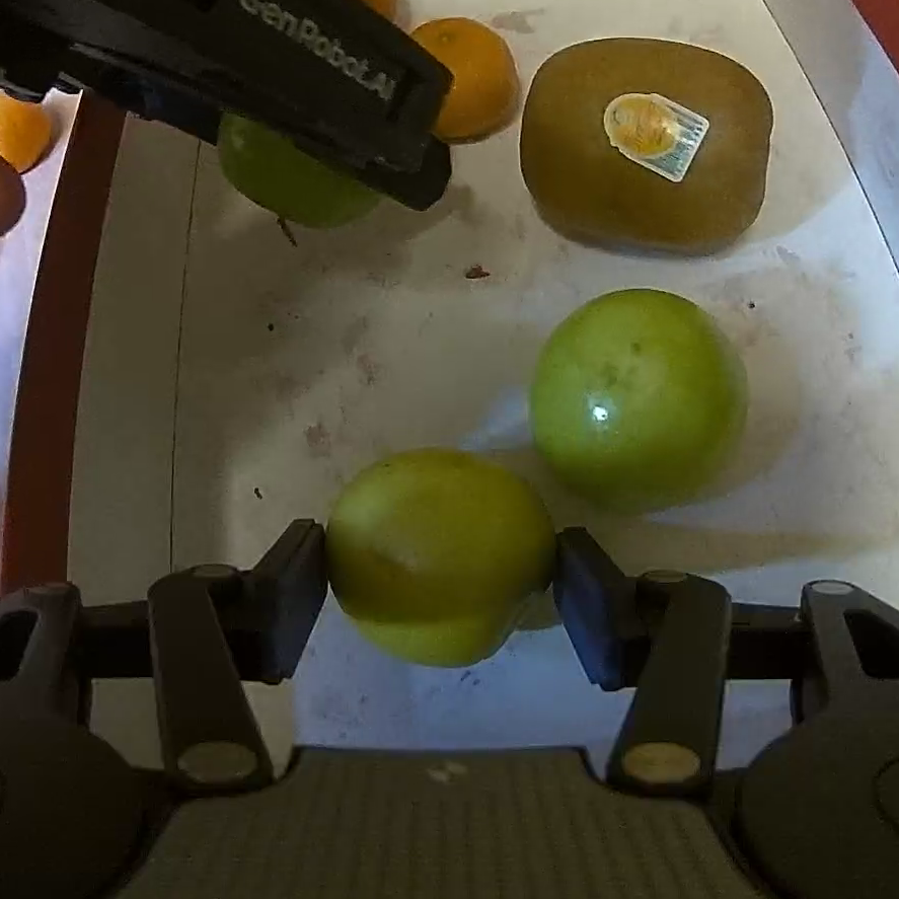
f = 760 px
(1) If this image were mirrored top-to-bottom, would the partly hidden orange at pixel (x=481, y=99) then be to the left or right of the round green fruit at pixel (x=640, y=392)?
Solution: left
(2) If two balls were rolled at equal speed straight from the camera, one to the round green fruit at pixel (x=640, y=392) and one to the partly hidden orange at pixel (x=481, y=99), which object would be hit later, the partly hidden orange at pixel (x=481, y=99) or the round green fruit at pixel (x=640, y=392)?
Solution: the partly hidden orange
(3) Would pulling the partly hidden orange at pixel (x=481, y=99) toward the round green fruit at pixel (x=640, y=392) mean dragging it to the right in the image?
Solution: yes
